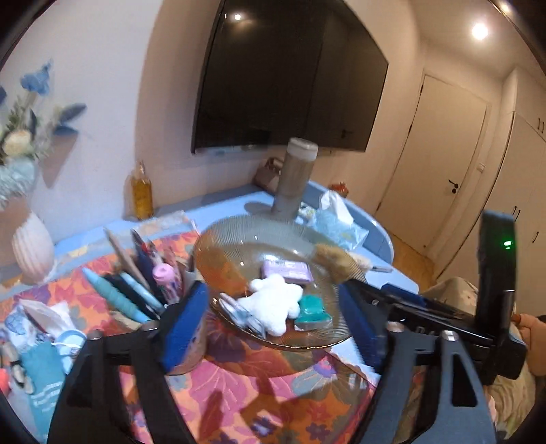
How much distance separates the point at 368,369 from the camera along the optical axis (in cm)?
23.5

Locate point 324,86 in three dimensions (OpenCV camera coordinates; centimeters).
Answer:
(15.8, -42.0, 50.7)

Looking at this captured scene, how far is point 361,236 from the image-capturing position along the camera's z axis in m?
0.453

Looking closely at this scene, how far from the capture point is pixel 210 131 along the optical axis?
35.3 centimetres

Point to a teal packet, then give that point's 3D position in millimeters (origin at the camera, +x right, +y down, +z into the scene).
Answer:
(312, 309), at (60, 118, 284)

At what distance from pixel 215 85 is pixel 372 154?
1.527 metres

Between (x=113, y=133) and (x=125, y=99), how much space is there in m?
0.069

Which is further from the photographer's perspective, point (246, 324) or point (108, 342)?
point (246, 324)

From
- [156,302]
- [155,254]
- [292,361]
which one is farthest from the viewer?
[292,361]

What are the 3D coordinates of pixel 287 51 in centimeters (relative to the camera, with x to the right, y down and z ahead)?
(3.9, -40.2, 35.3)

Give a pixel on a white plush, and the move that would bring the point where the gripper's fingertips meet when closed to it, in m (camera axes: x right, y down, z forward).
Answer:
[273,304], offset (0.004, 0.065, 0.132)

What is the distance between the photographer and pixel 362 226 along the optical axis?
20.38 inches

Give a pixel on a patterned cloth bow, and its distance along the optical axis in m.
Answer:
[239,310], 0.210 m

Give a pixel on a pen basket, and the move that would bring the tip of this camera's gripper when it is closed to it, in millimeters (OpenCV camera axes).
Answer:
(150, 280), offset (-106, 11, 29)

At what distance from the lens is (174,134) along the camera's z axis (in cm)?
39.3

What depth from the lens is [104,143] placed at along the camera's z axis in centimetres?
28.3

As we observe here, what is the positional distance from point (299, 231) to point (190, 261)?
0.283 meters

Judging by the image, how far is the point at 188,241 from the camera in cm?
37.7

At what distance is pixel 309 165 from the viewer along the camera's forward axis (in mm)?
457

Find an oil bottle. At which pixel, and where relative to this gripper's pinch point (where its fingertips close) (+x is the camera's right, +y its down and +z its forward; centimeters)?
(141, 191), offset (-27.2, -11.1, 24.5)

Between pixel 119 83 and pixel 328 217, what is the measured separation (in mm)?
527

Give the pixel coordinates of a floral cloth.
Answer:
(256, 382)
